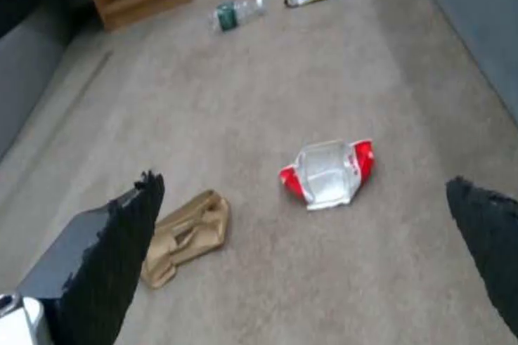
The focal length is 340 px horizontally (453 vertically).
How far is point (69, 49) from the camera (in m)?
1.48
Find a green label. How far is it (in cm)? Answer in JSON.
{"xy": [227, 17], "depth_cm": 109.7}
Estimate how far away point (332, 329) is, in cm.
42.7
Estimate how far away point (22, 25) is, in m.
1.19
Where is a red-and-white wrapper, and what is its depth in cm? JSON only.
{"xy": [325, 176], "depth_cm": 54.4}
